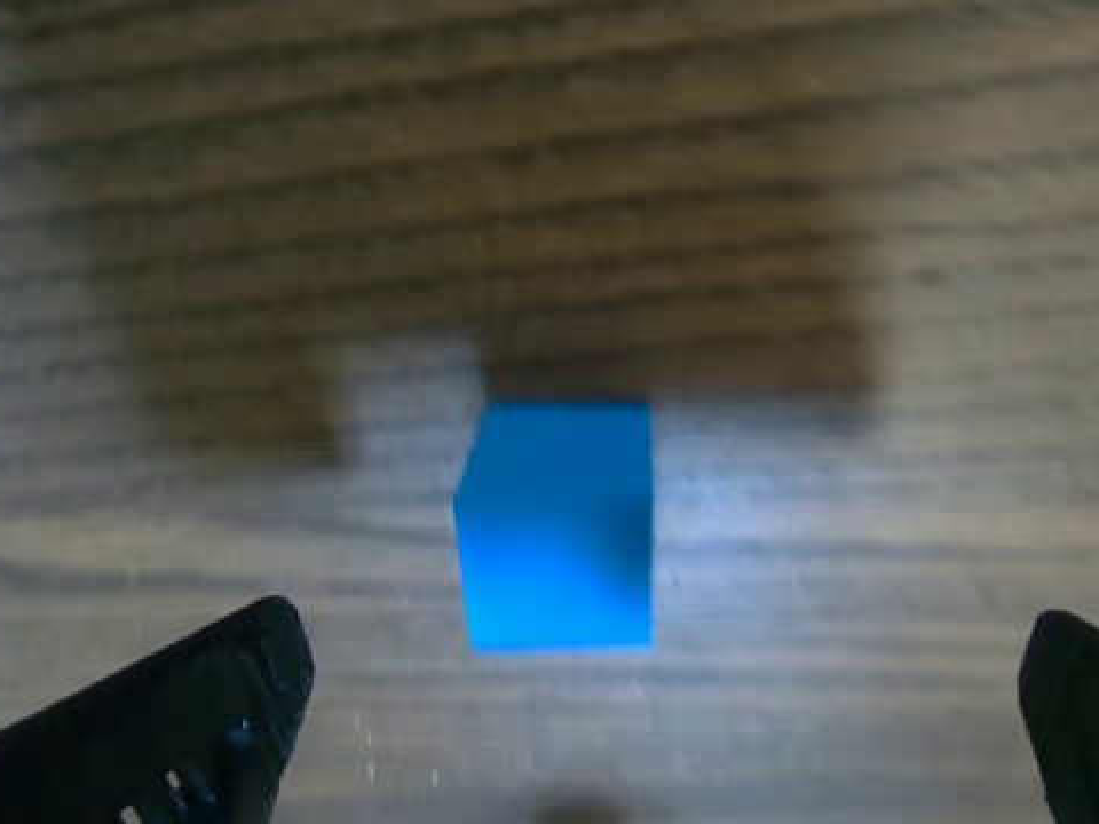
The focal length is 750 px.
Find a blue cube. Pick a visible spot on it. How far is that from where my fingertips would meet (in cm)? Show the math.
Where the fingertips would meet: pixel (662, 650), depth ≈ 9.9 cm
Blue cube: pixel (559, 527), depth ≈ 10.0 cm
Forward = object depth - fingertip depth = 10.0 - 9.9 = 0.1 cm
Right of the fingertips ≈ -1.4 cm
Down from the fingertips ≈ -1.6 cm
Total distance = √(forward² + right² + down²) = √(0.1² + (-1.4)² + (-1.6)²) = 2.1 cm
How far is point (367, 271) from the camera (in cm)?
10.8
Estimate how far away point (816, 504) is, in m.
0.130
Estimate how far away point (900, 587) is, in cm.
13.9
